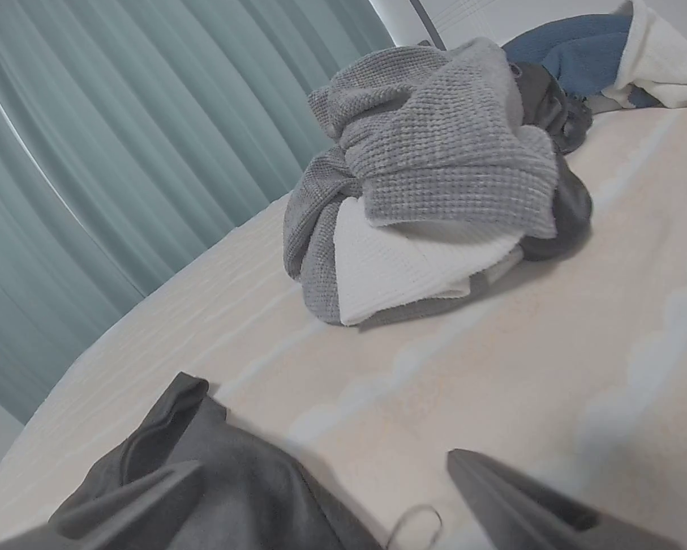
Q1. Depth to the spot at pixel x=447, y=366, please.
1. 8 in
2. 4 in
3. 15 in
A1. 2.

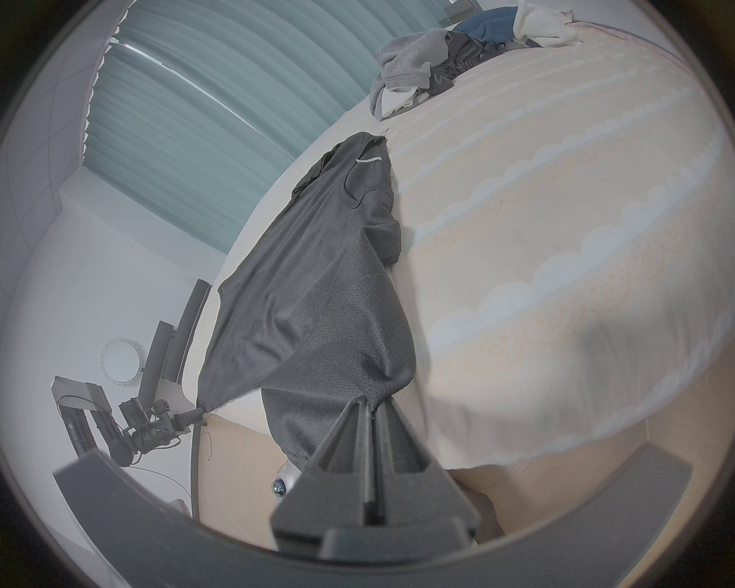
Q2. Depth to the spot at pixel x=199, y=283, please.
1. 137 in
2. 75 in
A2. 2.

